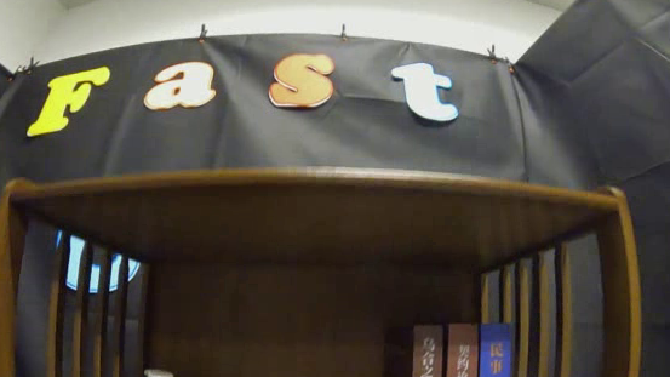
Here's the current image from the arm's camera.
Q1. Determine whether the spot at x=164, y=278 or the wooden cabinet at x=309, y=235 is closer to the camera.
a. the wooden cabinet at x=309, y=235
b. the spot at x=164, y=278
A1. a

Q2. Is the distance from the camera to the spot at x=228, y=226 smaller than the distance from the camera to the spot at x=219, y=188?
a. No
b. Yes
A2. a

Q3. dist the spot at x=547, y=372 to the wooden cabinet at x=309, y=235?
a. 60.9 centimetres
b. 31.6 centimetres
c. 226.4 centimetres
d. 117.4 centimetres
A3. b

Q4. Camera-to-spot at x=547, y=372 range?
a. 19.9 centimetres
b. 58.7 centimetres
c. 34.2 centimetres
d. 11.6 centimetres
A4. c

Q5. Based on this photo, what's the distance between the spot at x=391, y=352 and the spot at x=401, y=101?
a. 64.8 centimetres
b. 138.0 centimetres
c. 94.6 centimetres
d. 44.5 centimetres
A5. c

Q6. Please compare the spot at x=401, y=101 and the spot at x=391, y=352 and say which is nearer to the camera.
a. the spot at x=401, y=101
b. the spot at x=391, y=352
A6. b

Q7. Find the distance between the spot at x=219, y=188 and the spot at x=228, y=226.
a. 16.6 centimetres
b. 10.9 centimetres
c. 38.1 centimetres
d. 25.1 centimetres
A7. b

